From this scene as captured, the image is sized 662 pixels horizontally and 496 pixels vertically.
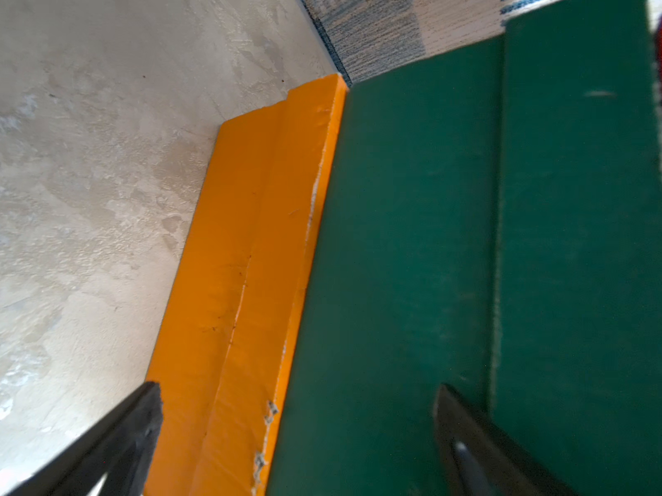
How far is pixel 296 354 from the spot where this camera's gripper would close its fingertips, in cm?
3.9

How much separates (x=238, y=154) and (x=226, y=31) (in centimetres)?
11.6

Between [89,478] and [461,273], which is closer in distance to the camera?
[89,478]

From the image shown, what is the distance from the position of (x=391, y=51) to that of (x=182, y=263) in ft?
1.241

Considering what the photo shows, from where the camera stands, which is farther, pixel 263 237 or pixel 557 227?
pixel 263 237

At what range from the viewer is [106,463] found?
2.48 inches

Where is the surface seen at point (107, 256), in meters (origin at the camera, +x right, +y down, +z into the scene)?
(-0.139, 0.005, 0.159)

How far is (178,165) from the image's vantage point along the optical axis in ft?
0.643

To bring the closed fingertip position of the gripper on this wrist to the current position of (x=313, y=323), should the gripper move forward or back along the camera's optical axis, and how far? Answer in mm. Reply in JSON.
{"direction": "forward", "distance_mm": 38}

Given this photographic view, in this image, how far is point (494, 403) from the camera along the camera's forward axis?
93mm

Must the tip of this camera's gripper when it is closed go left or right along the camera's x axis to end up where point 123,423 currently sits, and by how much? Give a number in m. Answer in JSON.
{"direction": "left", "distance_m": 0.044}

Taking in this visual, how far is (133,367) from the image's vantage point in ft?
0.573

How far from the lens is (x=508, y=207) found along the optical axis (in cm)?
10.5

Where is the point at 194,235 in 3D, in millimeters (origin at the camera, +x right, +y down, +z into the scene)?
(-104, -9, 200)

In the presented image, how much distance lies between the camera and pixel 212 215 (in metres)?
0.196

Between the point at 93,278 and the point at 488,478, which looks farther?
the point at 93,278

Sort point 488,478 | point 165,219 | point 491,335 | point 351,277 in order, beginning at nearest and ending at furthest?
point 488,478 → point 491,335 → point 351,277 → point 165,219

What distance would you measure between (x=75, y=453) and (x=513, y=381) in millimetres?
118

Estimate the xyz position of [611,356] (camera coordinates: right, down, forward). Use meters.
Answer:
(0.075, 0.027, 0.084)

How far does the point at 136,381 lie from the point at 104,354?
1.14 inches

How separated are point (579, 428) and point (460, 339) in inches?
1.29

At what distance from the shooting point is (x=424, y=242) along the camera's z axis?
0.389 ft

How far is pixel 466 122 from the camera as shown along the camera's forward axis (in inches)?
4.84

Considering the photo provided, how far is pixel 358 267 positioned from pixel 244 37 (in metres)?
0.240

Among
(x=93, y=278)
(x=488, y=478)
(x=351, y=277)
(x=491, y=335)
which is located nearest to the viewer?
(x=488, y=478)

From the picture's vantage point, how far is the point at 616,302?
8.7 cm

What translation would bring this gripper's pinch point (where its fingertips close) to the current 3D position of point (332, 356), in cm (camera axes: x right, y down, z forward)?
(1.1, -0.3, 2.9)
